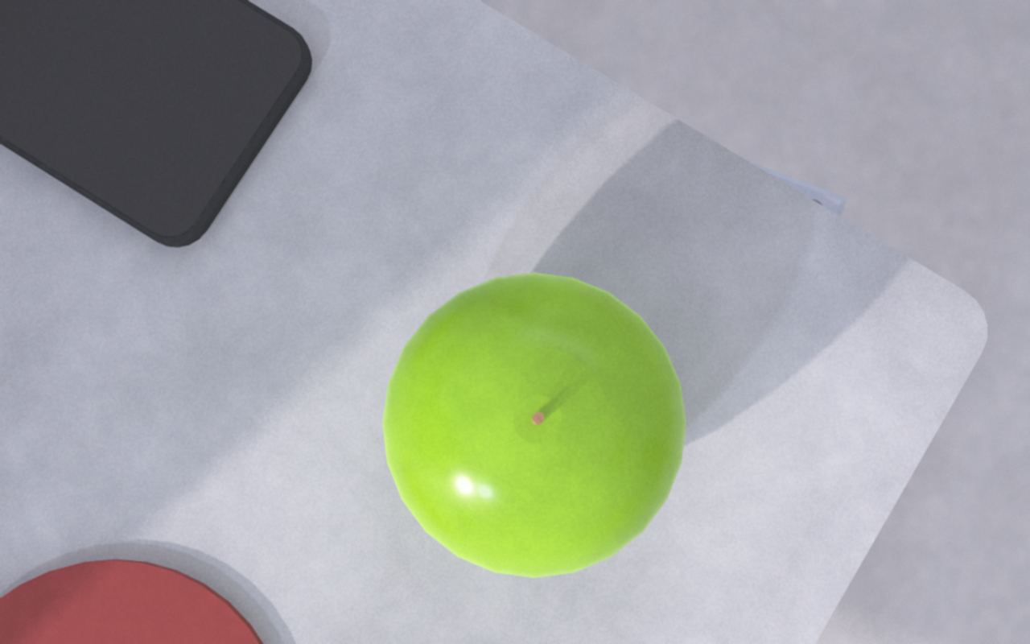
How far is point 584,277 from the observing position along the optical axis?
1.075 feet

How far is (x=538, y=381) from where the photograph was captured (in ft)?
0.83

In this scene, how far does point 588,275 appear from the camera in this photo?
12.90 inches

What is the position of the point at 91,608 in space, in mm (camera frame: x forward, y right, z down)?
(312, -117, 79)

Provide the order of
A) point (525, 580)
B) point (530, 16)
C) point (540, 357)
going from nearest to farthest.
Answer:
point (540, 357)
point (525, 580)
point (530, 16)

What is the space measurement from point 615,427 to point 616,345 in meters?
0.02

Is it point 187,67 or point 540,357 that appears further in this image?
point 187,67

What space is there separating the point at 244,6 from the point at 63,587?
172 mm

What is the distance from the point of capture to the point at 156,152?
1.059 ft

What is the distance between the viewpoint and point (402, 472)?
0.27m

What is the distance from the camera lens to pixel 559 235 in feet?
1.08

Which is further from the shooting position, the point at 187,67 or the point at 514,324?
the point at 187,67

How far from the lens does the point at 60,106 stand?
0.32 m

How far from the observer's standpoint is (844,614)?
3.077ft

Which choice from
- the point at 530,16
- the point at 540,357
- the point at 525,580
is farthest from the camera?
the point at 530,16

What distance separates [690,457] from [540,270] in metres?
0.07

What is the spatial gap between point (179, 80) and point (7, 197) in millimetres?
61

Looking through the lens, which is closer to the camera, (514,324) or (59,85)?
(514,324)

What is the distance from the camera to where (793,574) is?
1.044 feet

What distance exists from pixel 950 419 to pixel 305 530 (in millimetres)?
768

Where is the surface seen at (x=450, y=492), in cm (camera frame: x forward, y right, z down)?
(25.9, -1.5, 3.9)

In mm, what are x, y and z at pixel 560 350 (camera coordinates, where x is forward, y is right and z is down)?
(257, 10, 6)

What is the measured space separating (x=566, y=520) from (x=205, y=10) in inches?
7.21
